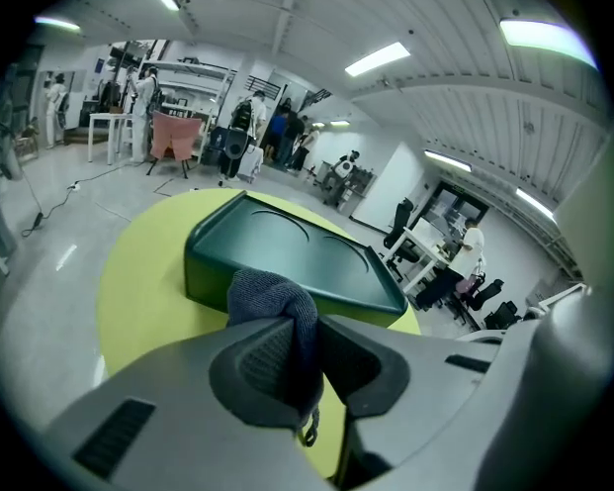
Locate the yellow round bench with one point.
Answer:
(147, 277)

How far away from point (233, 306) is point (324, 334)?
6.2 cm

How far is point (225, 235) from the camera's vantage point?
129mm

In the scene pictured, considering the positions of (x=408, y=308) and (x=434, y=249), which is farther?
(x=434, y=249)

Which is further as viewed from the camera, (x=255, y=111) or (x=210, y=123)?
(x=210, y=123)

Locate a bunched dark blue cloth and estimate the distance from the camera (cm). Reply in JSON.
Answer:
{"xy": [270, 293], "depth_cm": 9.1}

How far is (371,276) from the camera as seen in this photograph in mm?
199

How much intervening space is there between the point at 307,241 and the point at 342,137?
6.10 metres

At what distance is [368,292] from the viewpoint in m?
0.17

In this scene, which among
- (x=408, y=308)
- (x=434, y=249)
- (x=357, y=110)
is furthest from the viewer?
(x=357, y=110)

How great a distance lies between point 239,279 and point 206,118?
12.441ft

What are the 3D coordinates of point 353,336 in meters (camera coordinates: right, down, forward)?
(0.027, 0.052, 0.077)

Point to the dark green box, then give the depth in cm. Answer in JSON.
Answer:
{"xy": [286, 244], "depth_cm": 16.6}

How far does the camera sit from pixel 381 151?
3369 mm

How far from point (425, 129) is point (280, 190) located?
3.74 meters

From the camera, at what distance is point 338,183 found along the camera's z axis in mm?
3748

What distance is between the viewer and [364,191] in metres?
3.63

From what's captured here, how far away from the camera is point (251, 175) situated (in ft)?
8.44

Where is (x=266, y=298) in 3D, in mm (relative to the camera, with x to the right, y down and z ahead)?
(-25, 34, 90)

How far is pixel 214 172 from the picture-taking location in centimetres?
234.0
